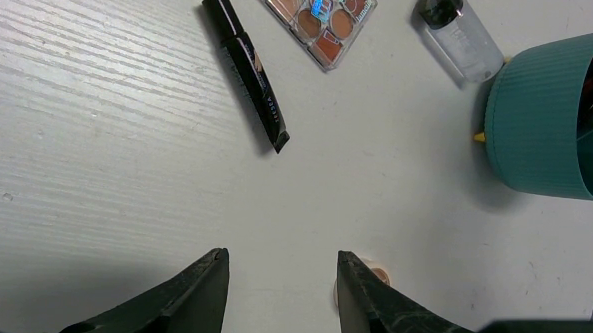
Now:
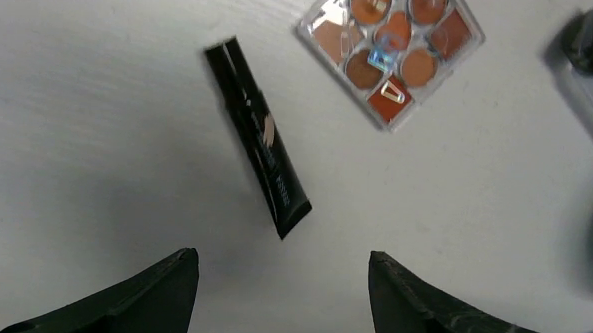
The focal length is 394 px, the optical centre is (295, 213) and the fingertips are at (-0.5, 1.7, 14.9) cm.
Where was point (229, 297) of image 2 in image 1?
[239, 224]
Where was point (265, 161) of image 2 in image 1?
[257, 84]
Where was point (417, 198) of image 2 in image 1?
[359, 127]
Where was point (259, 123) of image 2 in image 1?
[250, 53]
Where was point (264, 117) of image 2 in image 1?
[253, 49]
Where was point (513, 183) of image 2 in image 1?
[417, 115]
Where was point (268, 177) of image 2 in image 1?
[260, 100]
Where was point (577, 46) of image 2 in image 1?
[429, 7]
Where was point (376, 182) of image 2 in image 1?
[330, 114]
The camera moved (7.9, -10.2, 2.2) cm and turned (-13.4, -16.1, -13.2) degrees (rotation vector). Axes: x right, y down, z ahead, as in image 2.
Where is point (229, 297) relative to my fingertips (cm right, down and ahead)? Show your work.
Match in image 1: (239, 224)
Lens distortion: small
Without the rotation = (239, 224) rotated by (13.4, 16.1, 13.2) degrees = (360, 130)
Shift in y = 130 - 297 = -167 px
Pixels from centre = 130 - 213 = -83 px
Depth = (focal length * move down - pixels from centre * move ahead) / shift = (394 * (-10.2) - (-83) * 2.2) / (-167) = (-4018.8 - (-182.6)) / (-167) = -3836.2 / (-167) = 23.0 cm
Right of the camera = (x - centre x) * depth / focal length = (229 - 295) * 23.0 / 394 = -3.9 cm
Down from the camera = (y - centre y) * depth / focal length = (297 - 213) * 23.0 / 394 = 4.9 cm
Offset = (right, down, depth) - fingertips = (-3.9, 4.9, 23.0) - (-0.5, 1.7, 14.9) = (-3.4, 3.2, 8.1) cm
Between the fingers? no
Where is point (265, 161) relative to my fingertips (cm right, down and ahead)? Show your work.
Match in image 1: (257, 84)
Lens distortion: small
Without the rotation = (257, 84) rotated by (13.4, 16.1, 13.2) degrees = (417, -26)
Shift in y = -26 - 161 = -187 px
Pixels from centre = -26 - 213 = -239 px
Depth = (focal length * move down - pixels from centre * move ahead) / shift = (394 * (-10.2) - (-239) * 2.2) / (-187) = (-4018.8 - (-525.8)) / (-187) = -3493 / (-187) = 18.7 cm
Right of the camera = (x - centre x) * depth / focal length = (265 - 295) * 18.7 / 394 = -1.4 cm
Down from the camera = (y - centre y) * depth / focal length = (161 - 213) * 18.7 / 394 = -2.5 cm
Offset = (right, down, depth) - fingertips = (-1.4, -2.5, 18.7) - (-0.5, 1.7, 14.9) = (-0.9, -4.2, 3.8) cm
Between the fingers? no
